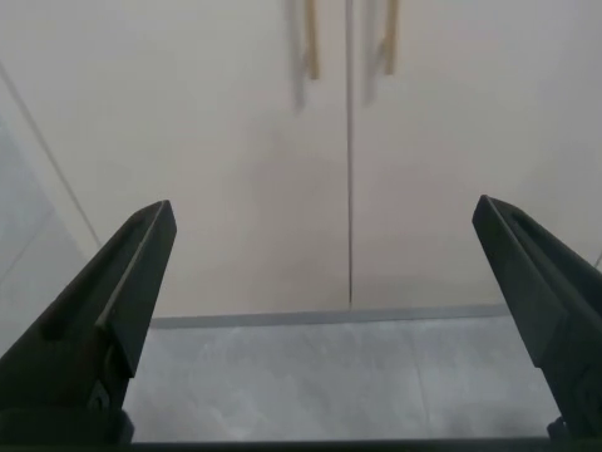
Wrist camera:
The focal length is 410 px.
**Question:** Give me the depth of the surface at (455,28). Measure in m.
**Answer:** 0.430 m

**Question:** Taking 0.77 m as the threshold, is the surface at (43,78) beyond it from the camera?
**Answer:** no

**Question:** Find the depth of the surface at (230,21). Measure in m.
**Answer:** 0.429 m

